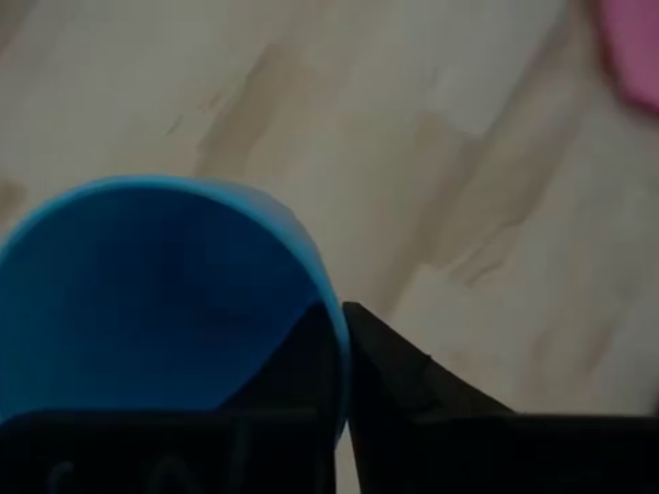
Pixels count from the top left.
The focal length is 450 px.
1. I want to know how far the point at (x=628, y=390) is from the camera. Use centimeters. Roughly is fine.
30 centimeters
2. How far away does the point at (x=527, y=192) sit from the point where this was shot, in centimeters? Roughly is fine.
28 centimeters
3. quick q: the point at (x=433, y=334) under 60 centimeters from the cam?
Yes
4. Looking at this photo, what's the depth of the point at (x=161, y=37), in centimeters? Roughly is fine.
23 centimeters
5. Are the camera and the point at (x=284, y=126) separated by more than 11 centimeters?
Yes
